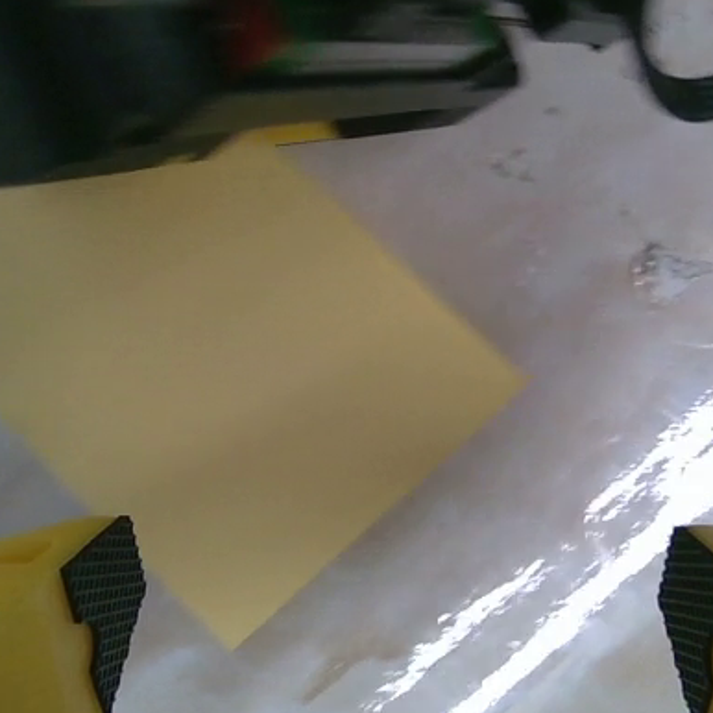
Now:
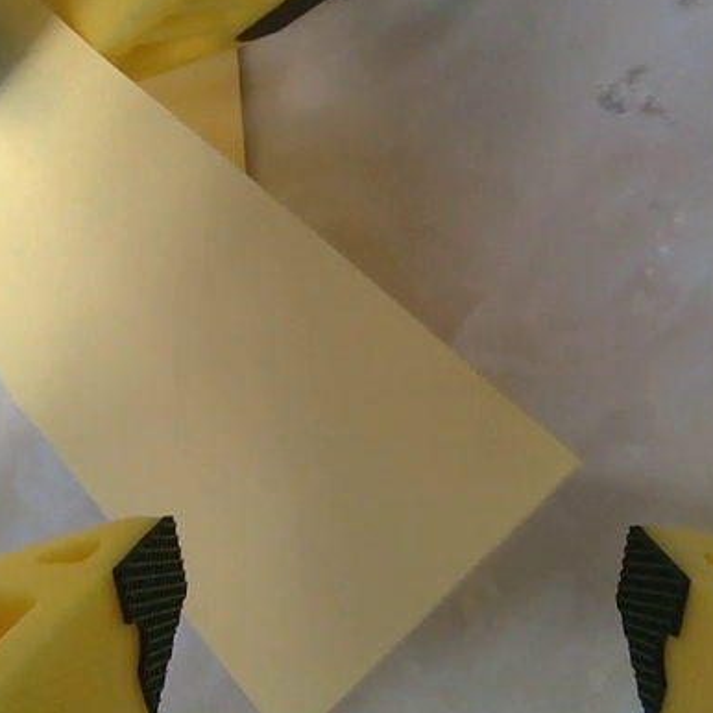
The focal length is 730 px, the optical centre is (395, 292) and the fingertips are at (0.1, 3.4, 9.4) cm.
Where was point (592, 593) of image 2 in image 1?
[476, 505]
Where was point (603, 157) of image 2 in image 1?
[494, 206]
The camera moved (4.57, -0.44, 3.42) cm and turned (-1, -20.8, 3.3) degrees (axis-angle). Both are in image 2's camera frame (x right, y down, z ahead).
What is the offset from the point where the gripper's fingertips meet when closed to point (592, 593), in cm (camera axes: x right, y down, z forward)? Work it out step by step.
Same point in image 1: (476, 505)
Lens distortion: small
Corrected for the turn = (476, 505) rotated by (1, 20.8, -3.3) degrees = (782, 502)
Shift in x = 782 - 592 = 190 px
Pixels from centre = 782 - 395 = 387 px
Depth = (focal length * move right - pixels from centre * move ahead) / shift = (730 * 4.57 - 387 * 3.42) / 190 = (3336.1 - 1323.54) / 190 = 2012.56 / 190 = 10.6 cm
Right of the camera = (x - centre x) * depth / focal length = (592 - 395) * 10.6 / 730 = 2.9 cm
Down from the camera = (y - centre y) * depth / focal length = (593 - 292) * 10.6 / 730 = 4.4 cm
Offset = (right, down, depth) - fingertips = (2.9, 4.4, 10.6) - (0.1, 3.4, 9.4) = (2.8, 1.0, 1.2) cm
Would closing now pinch that exact spot? maybe
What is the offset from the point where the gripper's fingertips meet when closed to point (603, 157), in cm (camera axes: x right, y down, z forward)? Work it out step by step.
Same point in image 1: (494, 206)
Lens distortion: small
Corrected for the turn = (494, 206) rotated by (1, 20.8, -3.3) degrees = (786, 167)
Shift in x = 786 - 603 = 183 px
Pixels from centre = 786 - 395 = 391 px
Depth = (focal length * move right - pixels from centre * move ahead) / shift = (730 * 4.57 - 391 * 3.42) / 183 = (3336.1 - 1337.22) / 183 = 1998.88 / 183 = 10.9 cm
Right of the camera = (x - centre x) * depth / focal length = (603 - 395) * 10.9 / 730 = 3.1 cm
Down from the camera = (y - centre y) * depth / focal length = (157 - 292) * 10.9 / 730 = -2.0 cm
Offset = (right, down, depth) - fingertips = (3.1, -2.0, 10.9) - (0.1, 3.4, 9.4) = (3.0, -5.4, 1.5) cm
Would closing now pinch that exact spot? no
